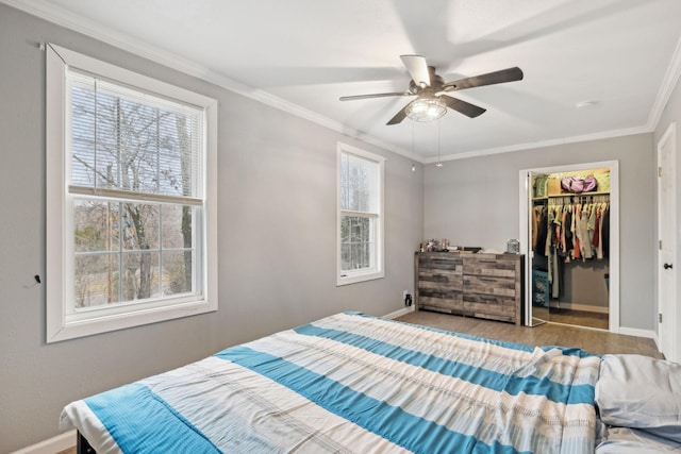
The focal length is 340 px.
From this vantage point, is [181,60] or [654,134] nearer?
[181,60]

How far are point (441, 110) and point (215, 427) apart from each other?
96.2 inches

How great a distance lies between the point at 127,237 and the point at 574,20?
10.3 feet

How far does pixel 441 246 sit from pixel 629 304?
238 cm

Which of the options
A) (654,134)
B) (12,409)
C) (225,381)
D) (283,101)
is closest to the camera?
(225,381)

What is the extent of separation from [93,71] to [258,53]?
3.38 ft

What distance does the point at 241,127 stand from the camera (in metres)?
2.90

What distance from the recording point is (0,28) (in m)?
1.76

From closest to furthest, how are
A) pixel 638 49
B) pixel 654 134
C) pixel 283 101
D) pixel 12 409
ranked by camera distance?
pixel 12 409 → pixel 638 49 → pixel 283 101 → pixel 654 134

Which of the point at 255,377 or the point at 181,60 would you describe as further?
the point at 181,60

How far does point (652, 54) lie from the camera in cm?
237

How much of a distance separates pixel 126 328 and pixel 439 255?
4135 mm

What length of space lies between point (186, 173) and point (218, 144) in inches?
14.1

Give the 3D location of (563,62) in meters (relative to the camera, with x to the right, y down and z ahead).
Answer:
(1.65, -1.22, 2.49)

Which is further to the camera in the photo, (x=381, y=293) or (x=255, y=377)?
(x=381, y=293)

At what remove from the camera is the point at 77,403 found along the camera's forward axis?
1.35m

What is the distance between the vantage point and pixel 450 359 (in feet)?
5.72

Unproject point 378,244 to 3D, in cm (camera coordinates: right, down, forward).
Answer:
(52, 23, 461)

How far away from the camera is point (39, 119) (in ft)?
6.15

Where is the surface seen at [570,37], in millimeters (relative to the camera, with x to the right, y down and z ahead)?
(1490, -1225, 2172)

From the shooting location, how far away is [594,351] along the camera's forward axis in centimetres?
353

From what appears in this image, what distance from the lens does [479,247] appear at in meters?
5.14

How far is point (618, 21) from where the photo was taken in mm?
2010
